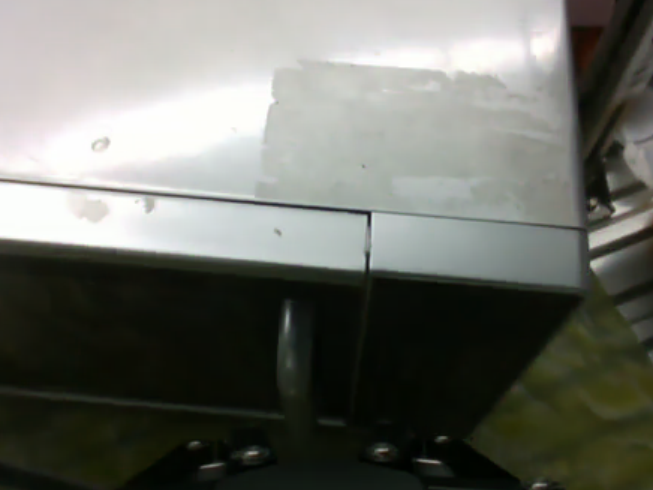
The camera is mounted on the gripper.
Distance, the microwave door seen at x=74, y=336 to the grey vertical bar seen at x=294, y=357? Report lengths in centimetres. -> They're about 13.3 centimetres apart.
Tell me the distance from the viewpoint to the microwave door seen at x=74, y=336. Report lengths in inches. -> Depth: 13.4 inches.
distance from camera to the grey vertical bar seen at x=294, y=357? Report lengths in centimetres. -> It's 26.9 centimetres away.
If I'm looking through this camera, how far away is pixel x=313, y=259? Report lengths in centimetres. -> Its depth is about 23.9 centimetres.
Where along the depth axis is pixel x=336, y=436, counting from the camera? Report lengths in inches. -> Estimated at 18.1 inches.
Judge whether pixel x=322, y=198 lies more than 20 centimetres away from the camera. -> Yes
